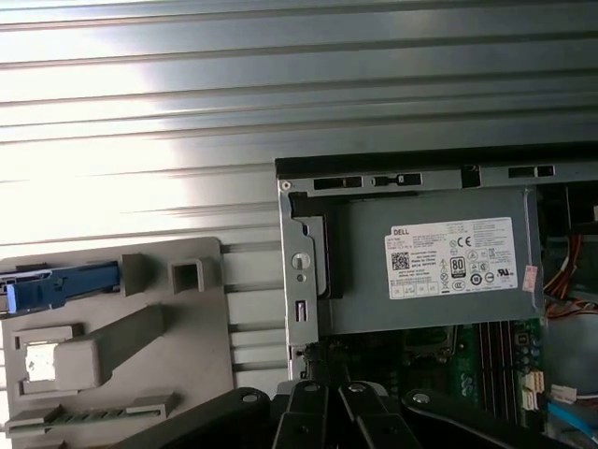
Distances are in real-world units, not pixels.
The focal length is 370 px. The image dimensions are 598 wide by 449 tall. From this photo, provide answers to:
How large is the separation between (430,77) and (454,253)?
23.8 centimetres

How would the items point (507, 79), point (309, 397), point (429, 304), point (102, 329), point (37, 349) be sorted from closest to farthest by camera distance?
point (309, 397) < point (429, 304) < point (102, 329) < point (37, 349) < point (507, 79)

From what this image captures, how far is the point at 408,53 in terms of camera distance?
0.377m

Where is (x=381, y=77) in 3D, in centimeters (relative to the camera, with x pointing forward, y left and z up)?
(37.6, -8.4, 15.5)

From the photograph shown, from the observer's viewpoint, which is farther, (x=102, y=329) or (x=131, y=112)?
(x=131, y=112)

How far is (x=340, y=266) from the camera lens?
20.9 centimetres

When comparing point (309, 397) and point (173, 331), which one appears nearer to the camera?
point (309, 397)

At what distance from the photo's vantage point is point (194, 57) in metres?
0.372

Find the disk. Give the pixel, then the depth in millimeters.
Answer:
(58, 285), 237 millimeters

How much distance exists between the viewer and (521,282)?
21.7 centimetres

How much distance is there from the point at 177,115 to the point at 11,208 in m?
0.189

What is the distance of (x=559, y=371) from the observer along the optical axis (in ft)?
1.205

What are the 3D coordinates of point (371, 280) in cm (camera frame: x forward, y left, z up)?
(21.4, -4.2, -2.9)

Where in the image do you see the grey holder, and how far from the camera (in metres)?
(112,346), 0.245 metres

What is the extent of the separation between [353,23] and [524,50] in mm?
181

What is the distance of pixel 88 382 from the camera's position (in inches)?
8.68

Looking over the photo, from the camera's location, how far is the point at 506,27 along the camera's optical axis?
0.381 m

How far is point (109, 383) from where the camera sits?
0.355 metres

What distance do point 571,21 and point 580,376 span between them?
36.5 cm
